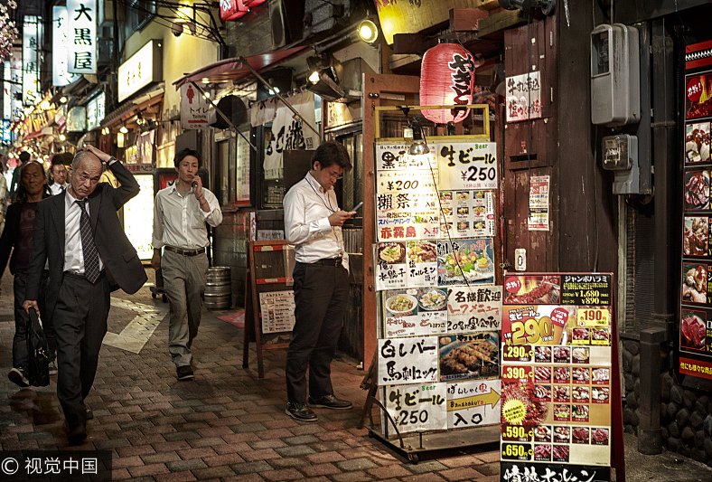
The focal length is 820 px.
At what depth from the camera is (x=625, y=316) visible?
7316mm

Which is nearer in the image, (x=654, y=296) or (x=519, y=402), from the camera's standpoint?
(x=519, y=402)

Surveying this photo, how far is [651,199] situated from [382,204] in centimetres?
227

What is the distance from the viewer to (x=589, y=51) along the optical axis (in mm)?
7406

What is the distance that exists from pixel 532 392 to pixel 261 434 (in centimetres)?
278

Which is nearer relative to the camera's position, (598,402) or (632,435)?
(598,402)

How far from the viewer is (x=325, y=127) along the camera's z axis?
1244cm

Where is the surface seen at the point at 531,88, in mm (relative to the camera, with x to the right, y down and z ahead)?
(1719, -1494, 8070)

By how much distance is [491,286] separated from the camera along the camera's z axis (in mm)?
7027

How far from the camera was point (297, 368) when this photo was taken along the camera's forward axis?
7805 mm

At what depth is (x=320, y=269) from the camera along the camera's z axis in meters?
7.81

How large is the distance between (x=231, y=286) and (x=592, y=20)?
1034 cm

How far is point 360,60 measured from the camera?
453 inches

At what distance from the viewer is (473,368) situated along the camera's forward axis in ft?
23.0

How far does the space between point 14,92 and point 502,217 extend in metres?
61.1

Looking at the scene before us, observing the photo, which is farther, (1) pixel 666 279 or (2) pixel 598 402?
(1) pixel 666 279

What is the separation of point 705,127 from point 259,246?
5.41 meters

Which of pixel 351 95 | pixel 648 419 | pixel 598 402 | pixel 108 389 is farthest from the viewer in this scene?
pixel 351 95

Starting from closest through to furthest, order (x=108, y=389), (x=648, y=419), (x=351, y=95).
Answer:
(x=648, y=419), (x=108, y=389), (x=351, y=95)

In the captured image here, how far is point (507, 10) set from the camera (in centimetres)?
845

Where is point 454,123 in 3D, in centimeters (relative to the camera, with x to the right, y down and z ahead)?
(102, -122, 858)

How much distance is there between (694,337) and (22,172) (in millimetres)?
7178

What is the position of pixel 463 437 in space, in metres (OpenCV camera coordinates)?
(0.92, 1.68, 7.05)
